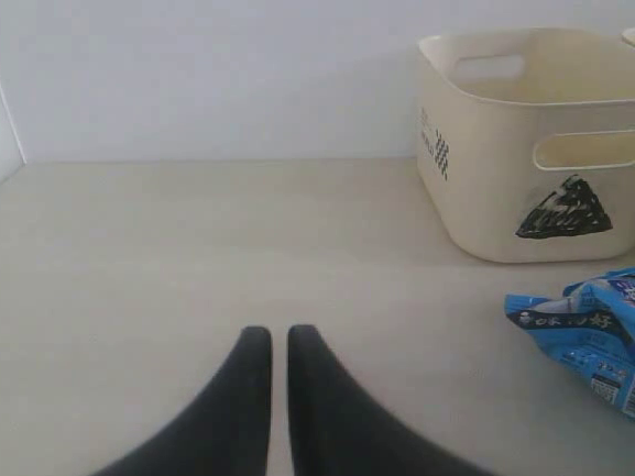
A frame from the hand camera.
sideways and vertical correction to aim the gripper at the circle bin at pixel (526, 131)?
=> I'd say 16.8 cm right and 1.0 cm up.
